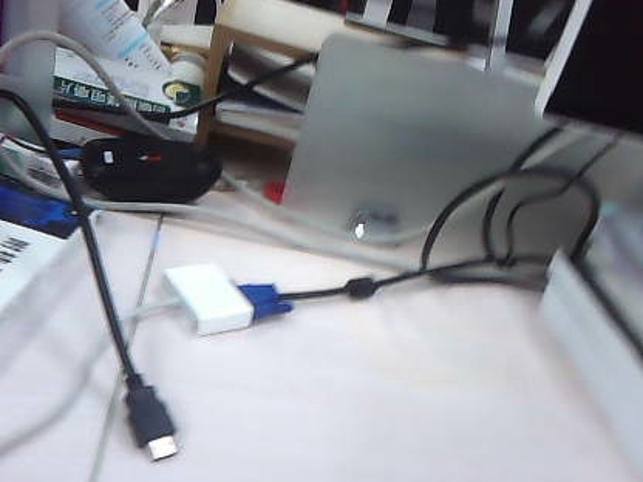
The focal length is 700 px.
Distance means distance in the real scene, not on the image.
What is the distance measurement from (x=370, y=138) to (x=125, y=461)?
0.351 m

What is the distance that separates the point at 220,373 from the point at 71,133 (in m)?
0.271

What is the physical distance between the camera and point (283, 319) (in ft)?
1.578

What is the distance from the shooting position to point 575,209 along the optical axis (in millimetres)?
609

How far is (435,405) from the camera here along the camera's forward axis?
44.4 centimetres

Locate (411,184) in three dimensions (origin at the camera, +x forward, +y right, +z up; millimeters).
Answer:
(611, 78, 49)

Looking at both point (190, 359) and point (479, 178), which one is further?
point (479, 178)

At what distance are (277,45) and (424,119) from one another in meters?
0.140

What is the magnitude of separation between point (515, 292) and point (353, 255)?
5.84 inches

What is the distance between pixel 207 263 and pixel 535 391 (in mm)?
251

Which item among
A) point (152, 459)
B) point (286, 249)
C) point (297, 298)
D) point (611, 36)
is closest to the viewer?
point (152, 459)

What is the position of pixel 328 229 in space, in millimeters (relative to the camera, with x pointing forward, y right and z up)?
(617, 6, 10)

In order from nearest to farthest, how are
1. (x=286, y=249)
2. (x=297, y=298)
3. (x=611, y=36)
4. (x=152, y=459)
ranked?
(x=152, y=459) → (x=611, y=36) → (x=297, y=298) → (x=286, y=249)

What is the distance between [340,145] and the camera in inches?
23.47

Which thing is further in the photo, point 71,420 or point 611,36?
point 611,36

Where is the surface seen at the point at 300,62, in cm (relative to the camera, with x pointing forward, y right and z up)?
(60.8, -1.8, 15.3)

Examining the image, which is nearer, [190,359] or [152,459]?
[152,459]

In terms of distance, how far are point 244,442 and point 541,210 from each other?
14.22 inches

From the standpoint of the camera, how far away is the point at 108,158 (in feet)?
1.780

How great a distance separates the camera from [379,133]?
591mm

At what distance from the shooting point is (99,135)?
1.896 feet

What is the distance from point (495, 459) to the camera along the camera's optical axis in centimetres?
41.4

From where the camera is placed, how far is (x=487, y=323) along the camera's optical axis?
1.823ft
